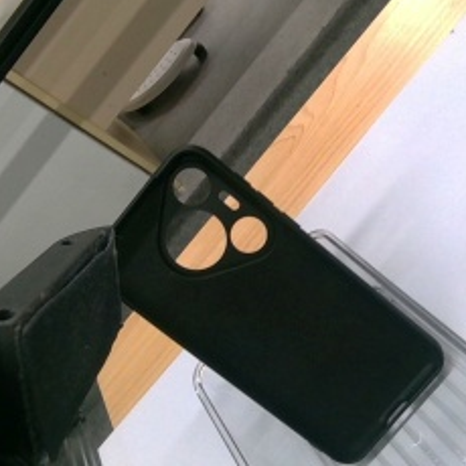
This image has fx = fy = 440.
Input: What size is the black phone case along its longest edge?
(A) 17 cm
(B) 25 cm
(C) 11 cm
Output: A
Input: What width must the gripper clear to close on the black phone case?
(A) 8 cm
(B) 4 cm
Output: A
